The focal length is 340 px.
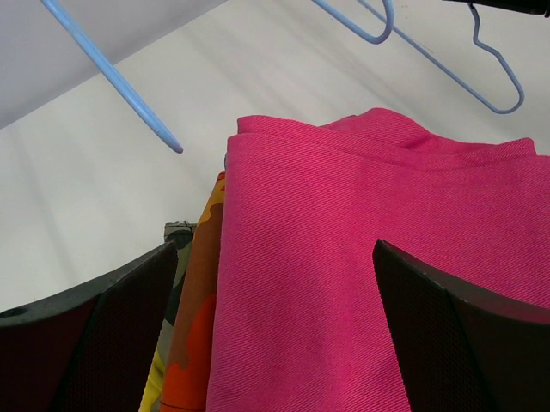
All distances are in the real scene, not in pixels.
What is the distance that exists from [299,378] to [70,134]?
545 millimetres

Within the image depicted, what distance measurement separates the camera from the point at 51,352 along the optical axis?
0.07 m

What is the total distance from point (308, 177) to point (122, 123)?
444 mm

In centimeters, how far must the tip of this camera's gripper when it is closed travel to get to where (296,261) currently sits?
5.6

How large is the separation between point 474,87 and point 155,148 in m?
0.48

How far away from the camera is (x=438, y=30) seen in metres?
0.53

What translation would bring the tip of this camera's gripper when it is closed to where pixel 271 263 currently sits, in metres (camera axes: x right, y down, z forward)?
(-0.002, 0.014, 0.048)

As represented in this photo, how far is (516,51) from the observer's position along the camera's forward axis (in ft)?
1.64

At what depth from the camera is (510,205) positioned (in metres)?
0.24

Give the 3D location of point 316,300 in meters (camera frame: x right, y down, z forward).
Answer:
(0.024, 0.056, 0.204)

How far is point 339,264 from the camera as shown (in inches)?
8.45

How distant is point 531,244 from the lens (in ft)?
0.73

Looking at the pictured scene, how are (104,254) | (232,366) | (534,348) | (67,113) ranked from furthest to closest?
(67,113)
(104,254)
(232,366)
(534,348)

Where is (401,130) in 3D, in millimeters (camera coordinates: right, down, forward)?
(91, -58, 247)

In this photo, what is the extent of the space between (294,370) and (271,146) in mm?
134

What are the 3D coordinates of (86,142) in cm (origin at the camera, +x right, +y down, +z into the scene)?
(-30.8, -10.6, 53.5)

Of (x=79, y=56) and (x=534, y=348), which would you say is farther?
(x=79, y=56)

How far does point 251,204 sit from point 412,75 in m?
0.43

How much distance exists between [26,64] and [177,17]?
26.3 cm

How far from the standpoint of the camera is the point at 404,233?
0.24m

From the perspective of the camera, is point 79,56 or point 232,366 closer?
point 232,366

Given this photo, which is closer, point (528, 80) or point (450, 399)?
point (450, 399)

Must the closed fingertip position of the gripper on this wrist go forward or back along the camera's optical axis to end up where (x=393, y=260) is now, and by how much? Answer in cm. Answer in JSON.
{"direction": "back", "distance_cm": 2.4}

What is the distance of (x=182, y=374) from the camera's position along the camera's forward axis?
0.715 ft

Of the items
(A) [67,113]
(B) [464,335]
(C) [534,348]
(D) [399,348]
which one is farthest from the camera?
(A) [67,113]

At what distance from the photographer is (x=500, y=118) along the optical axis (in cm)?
45.9

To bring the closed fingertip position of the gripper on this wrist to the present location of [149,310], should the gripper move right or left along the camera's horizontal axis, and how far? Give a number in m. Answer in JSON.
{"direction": "left", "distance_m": 0.043}
